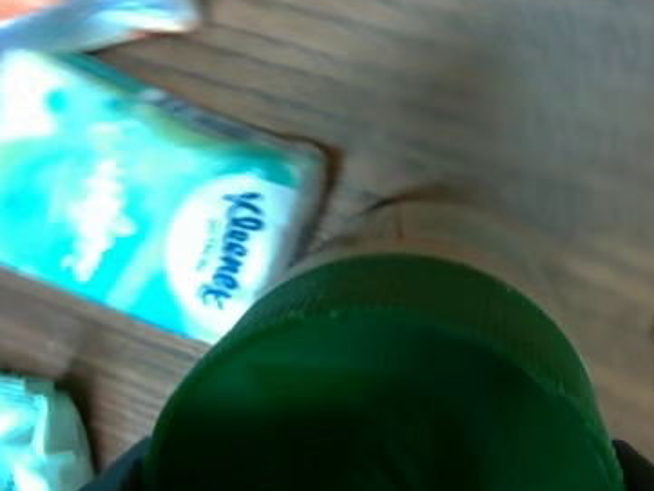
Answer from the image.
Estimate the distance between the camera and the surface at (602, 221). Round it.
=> Somewhere near 15 centimetres.
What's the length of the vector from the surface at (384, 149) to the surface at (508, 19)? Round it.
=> 4 centimetres or so.
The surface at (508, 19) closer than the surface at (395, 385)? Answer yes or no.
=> No.
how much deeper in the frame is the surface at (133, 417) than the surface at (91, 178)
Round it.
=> Depth difference is 5 centimetres.
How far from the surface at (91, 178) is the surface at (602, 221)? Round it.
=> About 13 centimetres apart.
